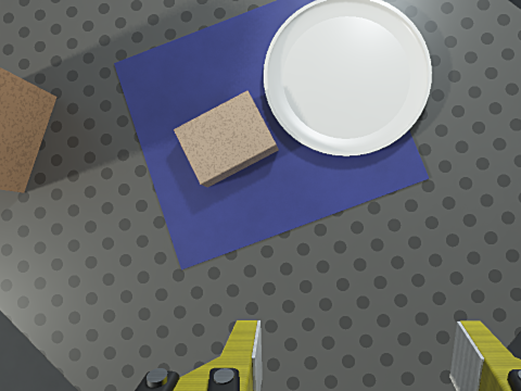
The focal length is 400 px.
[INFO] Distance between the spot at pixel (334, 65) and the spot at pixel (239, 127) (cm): 13.6 cm
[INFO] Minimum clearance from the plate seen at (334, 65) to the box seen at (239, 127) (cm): 1.4 cm
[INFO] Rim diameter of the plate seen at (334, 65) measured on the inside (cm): 18.3 cm
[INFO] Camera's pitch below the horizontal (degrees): 80°
